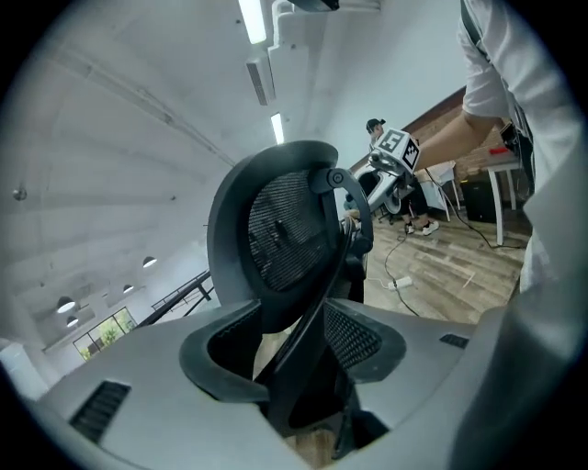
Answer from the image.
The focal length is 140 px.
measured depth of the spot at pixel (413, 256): 1.581 metres
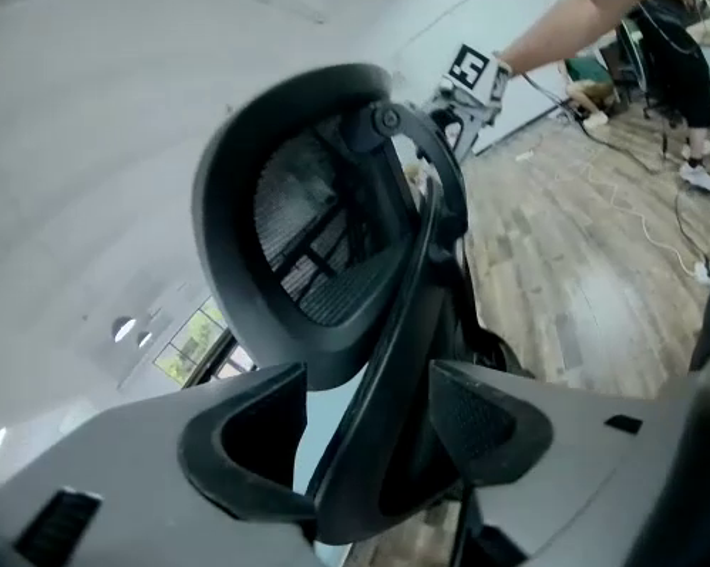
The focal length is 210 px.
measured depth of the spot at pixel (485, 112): 0.236 metres
